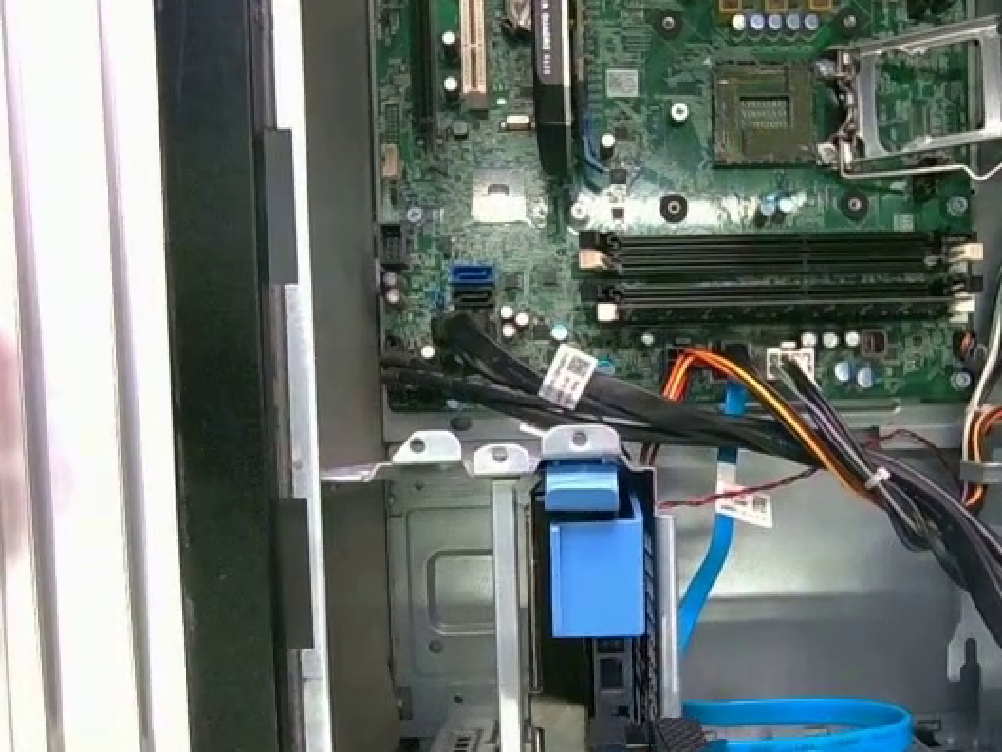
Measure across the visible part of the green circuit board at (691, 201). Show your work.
Real size ~ 24.2 cm
Edges: (378, 201), (970, 201)
Size in pixels = 970 - 378 = 592 px
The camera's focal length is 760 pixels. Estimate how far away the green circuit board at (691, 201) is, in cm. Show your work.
Depth = focal length * real size / size in pixels = 760 * 24.2 / 592 = 31.1 cm
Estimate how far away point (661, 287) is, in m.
0.298
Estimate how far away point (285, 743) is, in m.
0.155
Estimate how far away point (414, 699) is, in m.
0.321
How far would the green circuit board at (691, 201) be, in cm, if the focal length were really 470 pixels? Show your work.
Depth = focal length * real size / size in pixels = 470 * 24.2 / 592 = 19.2 cm
